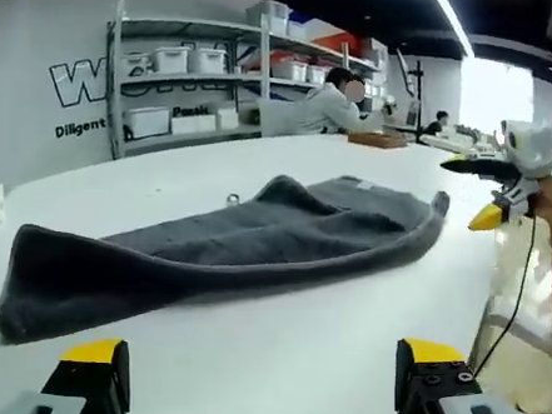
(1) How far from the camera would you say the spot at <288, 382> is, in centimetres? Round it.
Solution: 15 centimetres
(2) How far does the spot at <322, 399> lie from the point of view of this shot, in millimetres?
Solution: 139 millimetres
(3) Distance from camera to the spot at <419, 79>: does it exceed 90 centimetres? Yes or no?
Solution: Yes
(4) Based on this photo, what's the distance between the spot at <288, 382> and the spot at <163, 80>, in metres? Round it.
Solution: 2.90 metres
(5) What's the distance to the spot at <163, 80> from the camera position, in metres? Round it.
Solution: 2.37 metres
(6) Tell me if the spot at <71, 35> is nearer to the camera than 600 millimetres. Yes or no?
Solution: No
